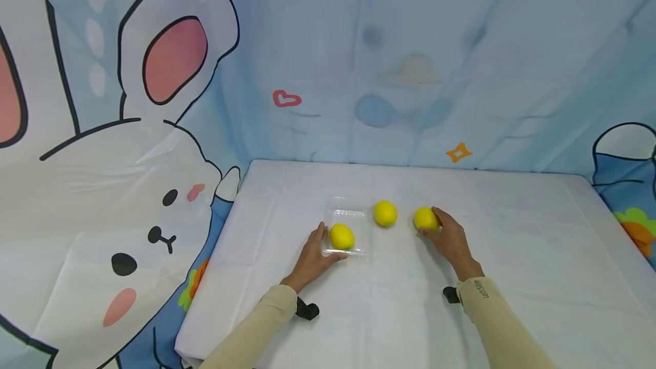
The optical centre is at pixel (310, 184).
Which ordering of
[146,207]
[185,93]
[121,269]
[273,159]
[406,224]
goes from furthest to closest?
[273,159]
[406,224]
[185,93]
[146,207]
[121,269]

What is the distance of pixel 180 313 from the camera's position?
0.535 metres

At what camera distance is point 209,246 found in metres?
0.626

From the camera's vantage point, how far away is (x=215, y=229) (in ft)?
2.166

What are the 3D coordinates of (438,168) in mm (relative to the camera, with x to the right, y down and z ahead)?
(405, -56, 795)

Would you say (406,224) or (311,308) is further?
(406,224)

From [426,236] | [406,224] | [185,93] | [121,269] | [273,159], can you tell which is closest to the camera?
[121,269]

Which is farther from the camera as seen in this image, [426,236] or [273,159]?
[273,159]

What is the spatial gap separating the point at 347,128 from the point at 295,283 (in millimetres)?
452

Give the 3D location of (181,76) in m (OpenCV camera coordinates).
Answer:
(-0.236, -0.219, 0.459)

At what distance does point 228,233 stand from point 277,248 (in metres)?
0.148

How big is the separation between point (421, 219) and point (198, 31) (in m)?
0.655

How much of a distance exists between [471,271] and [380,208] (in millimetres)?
248

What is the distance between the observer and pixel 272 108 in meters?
0.649

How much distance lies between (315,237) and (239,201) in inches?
11.59

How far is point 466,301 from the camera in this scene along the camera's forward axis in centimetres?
43.5

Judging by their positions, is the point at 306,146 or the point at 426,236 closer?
the point at 426,236

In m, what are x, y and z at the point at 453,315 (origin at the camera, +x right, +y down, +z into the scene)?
(0.294, 0.298, 0.517)

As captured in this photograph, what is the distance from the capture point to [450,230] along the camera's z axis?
54.2cm

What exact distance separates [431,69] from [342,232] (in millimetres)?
435

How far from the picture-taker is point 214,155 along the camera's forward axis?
23.89 inches

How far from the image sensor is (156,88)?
420mm

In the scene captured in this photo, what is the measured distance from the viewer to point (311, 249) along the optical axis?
54.1 centimetres
